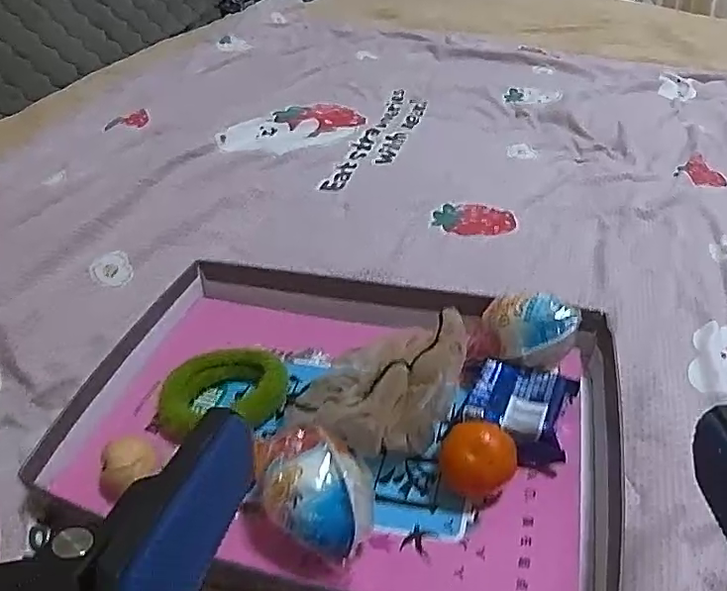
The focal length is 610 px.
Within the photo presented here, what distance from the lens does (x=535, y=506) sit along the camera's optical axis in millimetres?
294

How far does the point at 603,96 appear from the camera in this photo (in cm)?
74.8

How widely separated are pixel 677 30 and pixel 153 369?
1.332 metres

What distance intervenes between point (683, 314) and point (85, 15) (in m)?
1.063

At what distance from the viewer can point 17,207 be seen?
0.572 meters

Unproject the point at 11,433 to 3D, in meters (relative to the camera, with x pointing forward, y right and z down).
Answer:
(0.357, -0.243, 0.095)

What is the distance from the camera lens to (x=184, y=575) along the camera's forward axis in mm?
87

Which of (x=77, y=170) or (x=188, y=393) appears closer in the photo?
(x=188, y=393)

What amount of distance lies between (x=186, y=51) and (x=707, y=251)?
850mm

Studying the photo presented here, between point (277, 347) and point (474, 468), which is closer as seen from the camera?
point (474, 468)

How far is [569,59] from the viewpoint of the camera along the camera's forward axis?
868 millimetres

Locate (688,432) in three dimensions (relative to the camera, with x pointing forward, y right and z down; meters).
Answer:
(0.327, 0.194, 0.088)

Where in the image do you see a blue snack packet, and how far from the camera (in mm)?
[523, 399], 328 mm

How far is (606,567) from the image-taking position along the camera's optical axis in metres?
0.245

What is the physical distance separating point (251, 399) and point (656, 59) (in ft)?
3.227

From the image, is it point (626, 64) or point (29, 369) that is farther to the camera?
point (626, 64)

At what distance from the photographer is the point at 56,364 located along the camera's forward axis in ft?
1.318

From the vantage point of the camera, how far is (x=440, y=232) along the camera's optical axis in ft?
1.728
